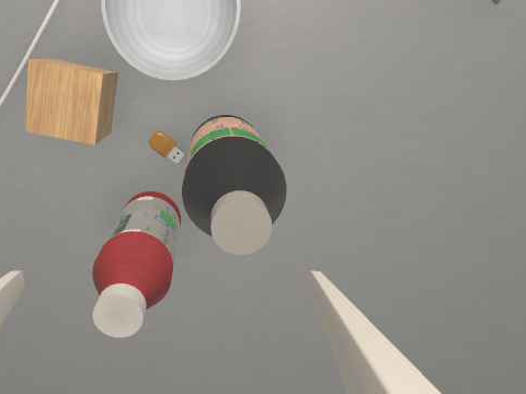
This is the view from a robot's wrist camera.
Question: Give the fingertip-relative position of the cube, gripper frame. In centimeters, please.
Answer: 9.0 cm left, 2.5 cm up, 20.7 cm forward

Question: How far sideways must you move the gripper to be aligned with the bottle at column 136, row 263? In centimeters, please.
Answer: 3.5 cm left

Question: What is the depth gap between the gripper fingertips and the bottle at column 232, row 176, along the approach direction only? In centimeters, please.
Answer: 11.2 cm

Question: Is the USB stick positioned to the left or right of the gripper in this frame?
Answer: left

